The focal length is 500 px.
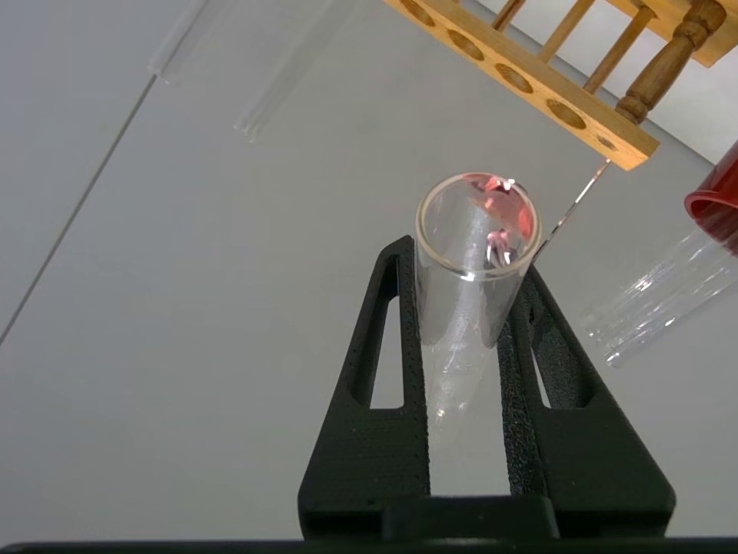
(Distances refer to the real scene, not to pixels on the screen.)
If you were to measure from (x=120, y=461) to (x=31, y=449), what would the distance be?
0.355 ft

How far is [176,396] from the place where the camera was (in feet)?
1.739

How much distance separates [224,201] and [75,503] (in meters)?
0.379

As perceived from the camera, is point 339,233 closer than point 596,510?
No

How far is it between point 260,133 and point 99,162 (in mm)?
174

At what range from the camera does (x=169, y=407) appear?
0.533 m

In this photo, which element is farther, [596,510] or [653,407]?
[653,407]

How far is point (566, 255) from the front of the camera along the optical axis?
0.422 meters

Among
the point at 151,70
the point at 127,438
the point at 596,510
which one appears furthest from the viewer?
the point at 127,438

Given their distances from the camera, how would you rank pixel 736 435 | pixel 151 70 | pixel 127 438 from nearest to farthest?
pixel 736 435
pixel 151 70
pixel 127 438

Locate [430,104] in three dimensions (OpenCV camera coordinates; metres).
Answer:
(0.055, -0.153, 0.436)

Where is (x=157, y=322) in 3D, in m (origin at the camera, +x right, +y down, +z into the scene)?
(-0.214, 0.046, 0.526)

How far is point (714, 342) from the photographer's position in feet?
1.315

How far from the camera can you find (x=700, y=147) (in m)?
0.374

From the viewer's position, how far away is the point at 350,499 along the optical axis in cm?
6.8

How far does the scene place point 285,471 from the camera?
0.515 metres

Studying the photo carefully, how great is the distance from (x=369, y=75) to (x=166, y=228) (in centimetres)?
25.0

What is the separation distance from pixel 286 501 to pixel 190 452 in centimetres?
11.3

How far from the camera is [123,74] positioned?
1.654 ft

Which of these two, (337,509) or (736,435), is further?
(736,435)

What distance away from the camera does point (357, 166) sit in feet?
1.504

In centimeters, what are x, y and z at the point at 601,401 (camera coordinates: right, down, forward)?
(3.9, 2.1, 7.9)

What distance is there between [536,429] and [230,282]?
0.457 meters
